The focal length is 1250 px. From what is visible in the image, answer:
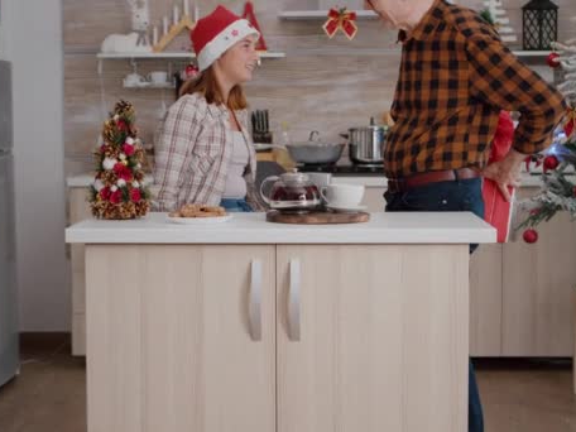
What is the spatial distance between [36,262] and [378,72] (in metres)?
1.97

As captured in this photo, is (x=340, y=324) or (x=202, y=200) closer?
(x=340, y=324)

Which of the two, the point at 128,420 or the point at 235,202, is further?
the point at 235,202

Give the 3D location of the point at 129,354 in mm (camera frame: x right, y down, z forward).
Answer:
(-372, 324, 2922)

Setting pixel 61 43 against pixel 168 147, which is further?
pixel 61 43

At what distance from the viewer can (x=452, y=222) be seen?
3.01 metres

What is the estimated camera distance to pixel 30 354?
6.04 metres

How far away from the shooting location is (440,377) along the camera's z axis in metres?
2.91

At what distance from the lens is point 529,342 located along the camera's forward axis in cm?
567

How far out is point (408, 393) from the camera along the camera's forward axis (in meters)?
2.92

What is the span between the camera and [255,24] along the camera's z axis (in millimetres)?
6029

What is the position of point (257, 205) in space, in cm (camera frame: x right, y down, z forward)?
(-10, -3, 391)

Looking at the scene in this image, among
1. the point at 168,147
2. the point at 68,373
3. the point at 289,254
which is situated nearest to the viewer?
the point at 289,254

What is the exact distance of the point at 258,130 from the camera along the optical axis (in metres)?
6.05

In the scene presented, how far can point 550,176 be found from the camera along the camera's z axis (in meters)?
5.20

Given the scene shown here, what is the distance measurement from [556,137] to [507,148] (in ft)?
6.29

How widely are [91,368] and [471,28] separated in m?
1.30

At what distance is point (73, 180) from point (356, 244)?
3.02 metres

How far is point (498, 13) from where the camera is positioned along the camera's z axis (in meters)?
5.97

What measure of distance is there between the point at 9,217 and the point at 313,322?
2751mm

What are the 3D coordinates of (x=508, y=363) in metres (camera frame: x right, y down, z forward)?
(1.04, 0.69, 5.89)

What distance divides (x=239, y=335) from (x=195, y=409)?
209 millimetres

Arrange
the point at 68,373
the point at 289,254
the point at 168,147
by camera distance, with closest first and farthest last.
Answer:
the point at 289,254, the point at 168,147, the point at 68,373
